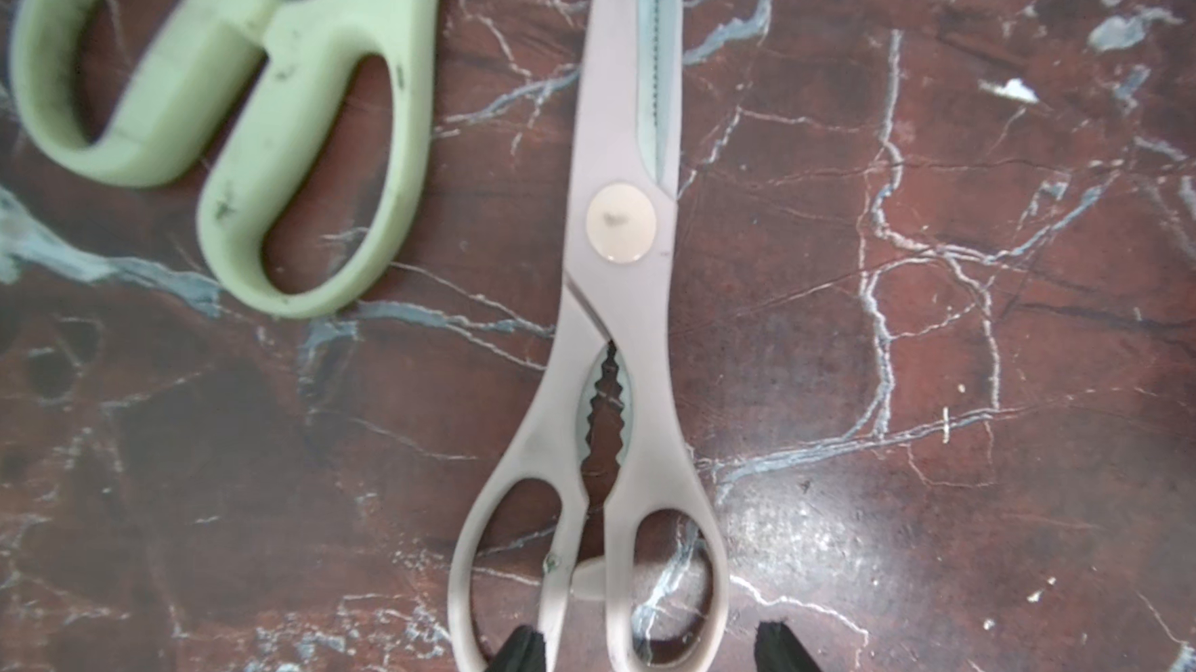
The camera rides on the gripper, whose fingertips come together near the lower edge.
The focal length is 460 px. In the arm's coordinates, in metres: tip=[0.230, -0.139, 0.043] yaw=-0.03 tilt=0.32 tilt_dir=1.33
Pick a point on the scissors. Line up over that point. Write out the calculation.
Scissors: at (232, 24)
Where the gripper would land: (642, 558)
Offset right in the picture ≈ -0.085 m
Offset up in the picture ≈ 0.120 m
Picture right, in the arm's axes = (cos(yaw), sin(yaw)) = (cos(-0.03), sin(-0.03)) = (1.000, -0.030)
Picture up, in the arm's axes = (-sin(yaw), cos(yaw)) = (0.030, 1.000)
Move = offset right × picture right + offset up × picture up = -0.085 × (1.000, -0.030) + 0.120 × (0.030, 1.000) = (-0.081, 0.123) m
Target = tip + move = (0.230, -0.139) + (-0.081, 0.123) = (0.149, -0.016) m
Distance to move = √((-0.081)² + 0.123²) = 0.147 m
Lined up before moving (within 0.02 m)? 0.147 ≥ 0.02, so no
